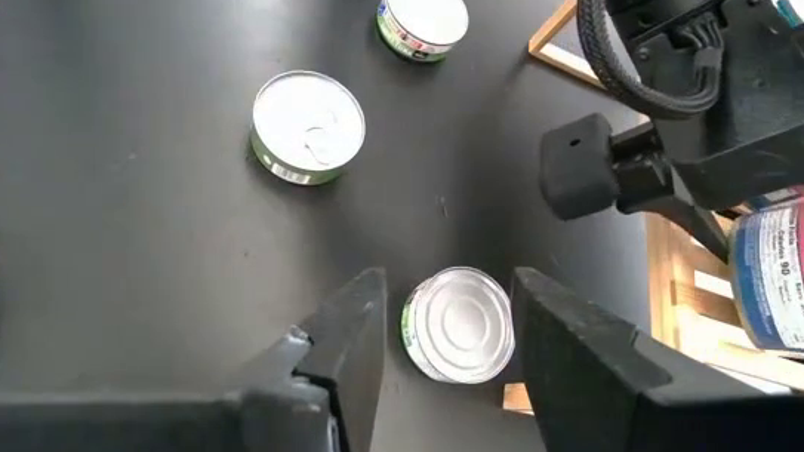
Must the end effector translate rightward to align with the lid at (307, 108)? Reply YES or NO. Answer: NO
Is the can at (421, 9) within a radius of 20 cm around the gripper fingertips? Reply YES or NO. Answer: NO
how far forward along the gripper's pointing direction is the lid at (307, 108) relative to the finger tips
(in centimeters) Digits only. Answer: 27.4
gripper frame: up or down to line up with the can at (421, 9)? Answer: up
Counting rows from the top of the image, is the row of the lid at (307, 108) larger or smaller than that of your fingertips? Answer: smaller
